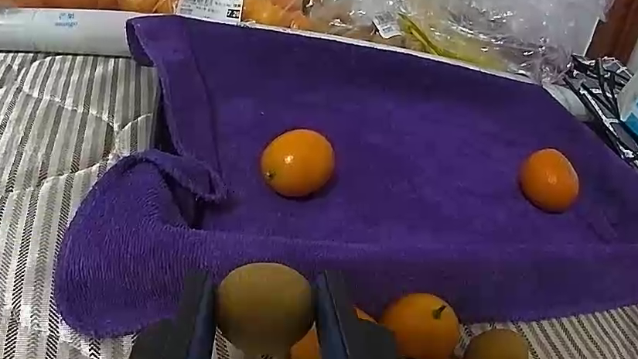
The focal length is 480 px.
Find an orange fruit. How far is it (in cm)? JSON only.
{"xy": [295, 164], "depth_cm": 22.1}
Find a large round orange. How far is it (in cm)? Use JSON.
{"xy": [424, 325], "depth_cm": 15.3}
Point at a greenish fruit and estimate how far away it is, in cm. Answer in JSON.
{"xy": [265, 310], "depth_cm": 10.9}
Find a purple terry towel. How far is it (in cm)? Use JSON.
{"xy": [424, 206], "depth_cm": 25.2}
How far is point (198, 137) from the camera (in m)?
0.234
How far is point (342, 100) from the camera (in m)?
0.329
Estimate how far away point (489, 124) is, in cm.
35.3
